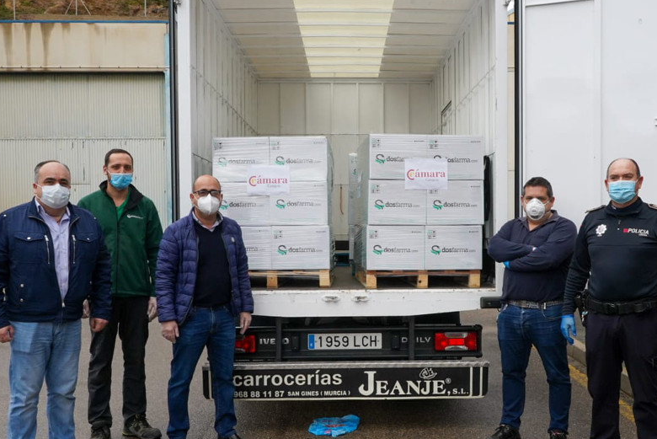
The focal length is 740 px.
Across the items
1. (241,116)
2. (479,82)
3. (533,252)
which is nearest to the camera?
(533,252)

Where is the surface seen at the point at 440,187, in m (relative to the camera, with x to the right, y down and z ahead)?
(0.82, -0.24, 5.41)

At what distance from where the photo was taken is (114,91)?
61.5 feet

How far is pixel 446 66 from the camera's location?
804 cm

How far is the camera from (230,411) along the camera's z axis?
5305 millimetres

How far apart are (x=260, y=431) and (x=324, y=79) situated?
190 inches

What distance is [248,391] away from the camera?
5.39 meters

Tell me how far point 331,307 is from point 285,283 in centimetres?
72

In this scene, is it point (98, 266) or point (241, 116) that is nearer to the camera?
point (98, 266)

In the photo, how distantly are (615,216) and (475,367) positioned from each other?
5.27 feet

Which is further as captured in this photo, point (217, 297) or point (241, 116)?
point (241, 116)

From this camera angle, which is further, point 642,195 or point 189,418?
point 189,418

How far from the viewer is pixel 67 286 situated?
4.76 metres

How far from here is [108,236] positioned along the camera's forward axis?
17.8 ft

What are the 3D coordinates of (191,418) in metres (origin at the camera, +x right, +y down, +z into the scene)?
(-1.13, 1.66, 6.17)

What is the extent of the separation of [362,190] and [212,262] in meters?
1.50

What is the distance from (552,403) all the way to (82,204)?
3647mm

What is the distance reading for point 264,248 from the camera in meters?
5.49

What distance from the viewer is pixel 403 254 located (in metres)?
5.43

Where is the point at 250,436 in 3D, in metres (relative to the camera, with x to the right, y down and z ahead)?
(-0.59, 1.66, 5.63)

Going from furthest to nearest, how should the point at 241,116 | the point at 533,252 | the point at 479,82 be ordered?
the point at 241,116
the point at 479,82
the point at 533,252

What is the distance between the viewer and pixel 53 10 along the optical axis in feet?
169

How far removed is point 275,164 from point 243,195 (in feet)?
1.09
